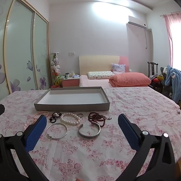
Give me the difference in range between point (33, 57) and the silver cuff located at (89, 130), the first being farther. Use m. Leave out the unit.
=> 1.10
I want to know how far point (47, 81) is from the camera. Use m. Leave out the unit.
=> 2.15
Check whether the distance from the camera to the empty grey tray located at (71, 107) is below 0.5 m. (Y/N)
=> Y.
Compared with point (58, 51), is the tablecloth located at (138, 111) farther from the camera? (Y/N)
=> N.
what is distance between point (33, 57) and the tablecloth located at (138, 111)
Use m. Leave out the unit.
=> 1.84
